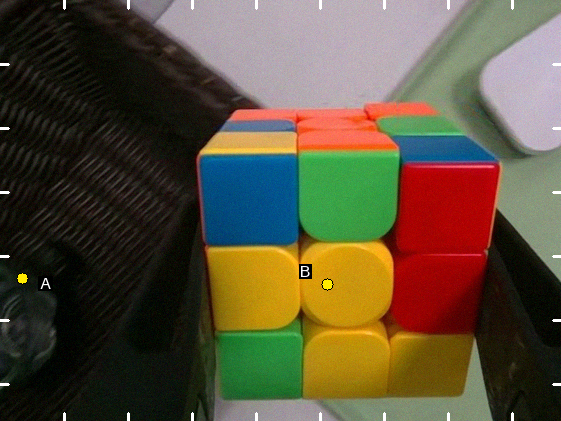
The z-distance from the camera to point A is eleven inches.
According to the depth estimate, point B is four inches from the camera.
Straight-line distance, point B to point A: nine inches.
